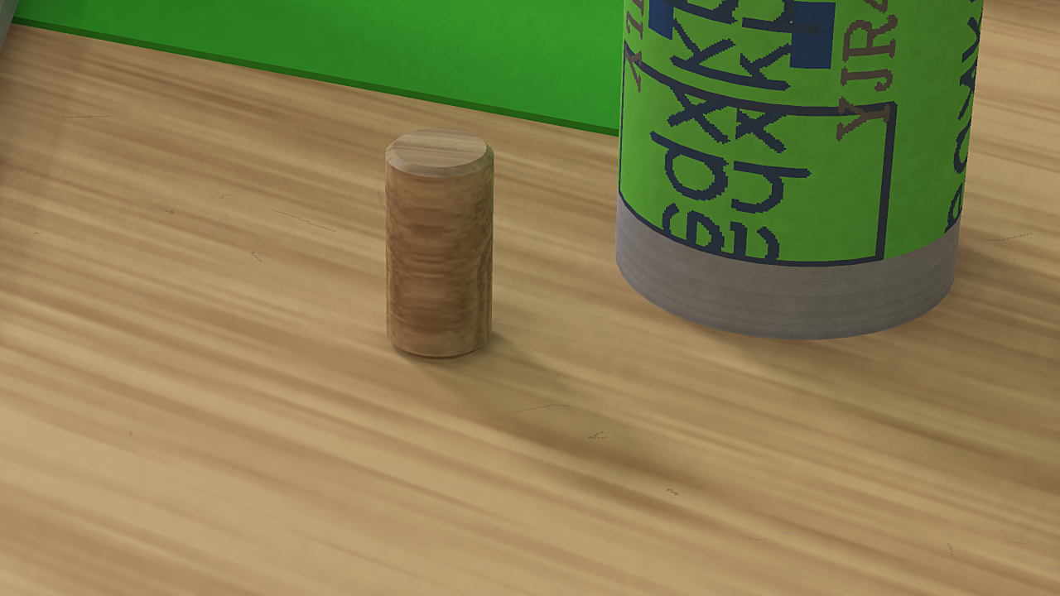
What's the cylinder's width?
~19 mm

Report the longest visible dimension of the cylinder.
~41 mm

